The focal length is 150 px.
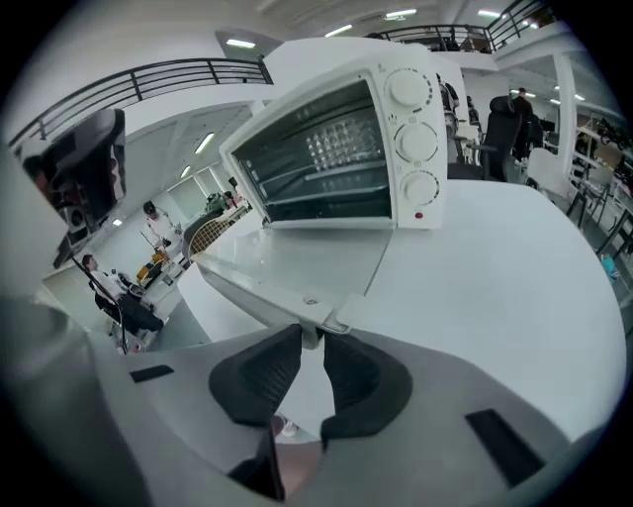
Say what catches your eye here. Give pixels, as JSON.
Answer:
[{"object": "door handle", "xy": [332, 323]}]

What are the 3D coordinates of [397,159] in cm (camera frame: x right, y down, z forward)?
(10.2, -11.5, 15.7)

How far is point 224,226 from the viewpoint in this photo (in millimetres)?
1290

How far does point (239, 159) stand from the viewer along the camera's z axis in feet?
1.003

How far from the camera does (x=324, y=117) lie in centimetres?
20.0

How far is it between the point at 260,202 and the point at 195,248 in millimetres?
1145

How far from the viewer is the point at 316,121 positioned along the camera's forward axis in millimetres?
210

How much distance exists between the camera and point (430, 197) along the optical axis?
165 mm

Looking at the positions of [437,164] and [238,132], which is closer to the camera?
[437,164]

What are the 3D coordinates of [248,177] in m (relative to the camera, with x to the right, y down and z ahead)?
(-0.173, -0.190, 0.343)

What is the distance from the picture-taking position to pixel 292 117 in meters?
0.194

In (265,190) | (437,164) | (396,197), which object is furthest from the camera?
(265,190)

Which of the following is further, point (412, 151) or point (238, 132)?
point (238, 132)

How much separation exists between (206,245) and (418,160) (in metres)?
1.504

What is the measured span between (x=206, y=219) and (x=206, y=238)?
0.585 ft

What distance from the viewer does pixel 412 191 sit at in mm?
174

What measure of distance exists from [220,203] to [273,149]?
3415 mm

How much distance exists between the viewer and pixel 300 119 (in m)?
0.202
